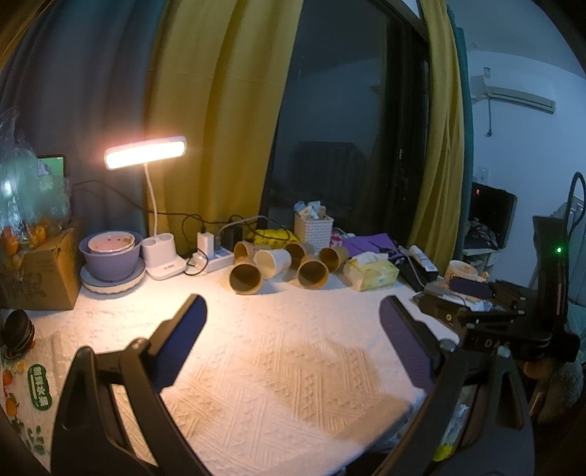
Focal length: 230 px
**Question:** I want to know how far the spot at (175, 134) is from the camera. (in centimeters)
**Answer:** 42.8 cm.

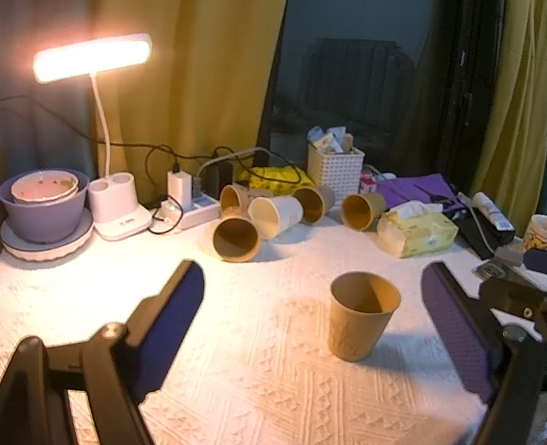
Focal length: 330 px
**Question:** I want to know how far the spot at (352, 68) is from the camera. (in centimeters)
**Answer:** 87.2 cm.

